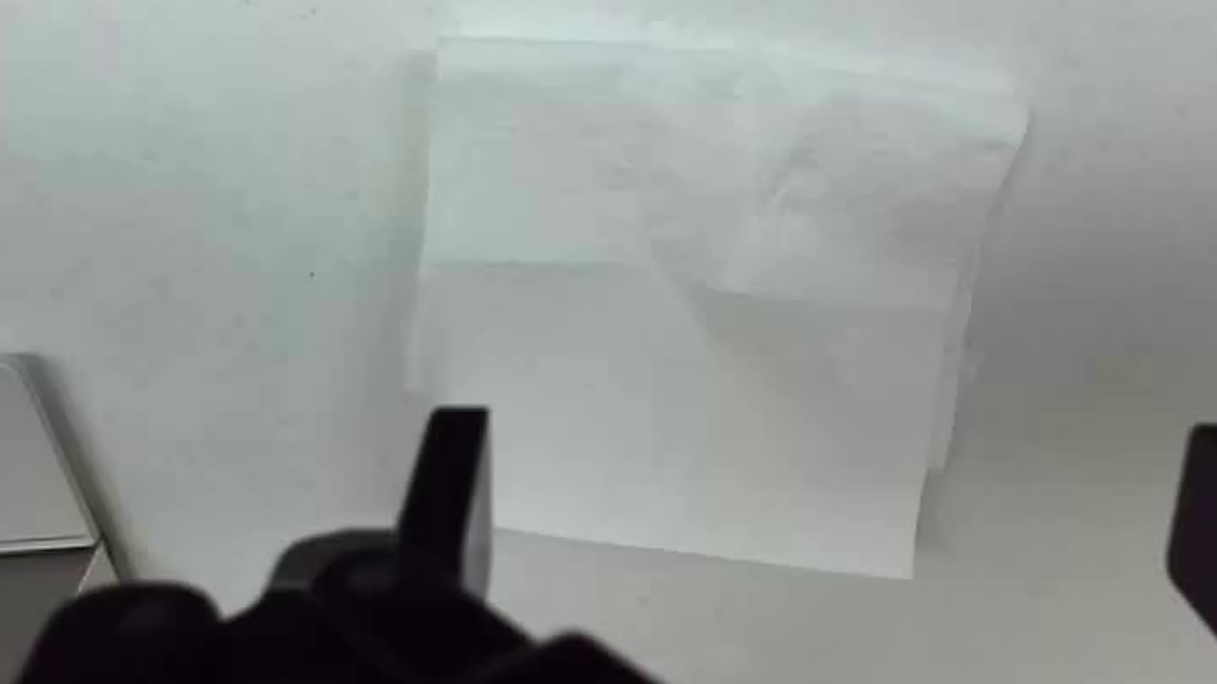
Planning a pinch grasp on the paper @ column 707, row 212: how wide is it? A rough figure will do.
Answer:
22 centimetres
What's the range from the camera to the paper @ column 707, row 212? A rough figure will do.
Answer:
49 centimetres
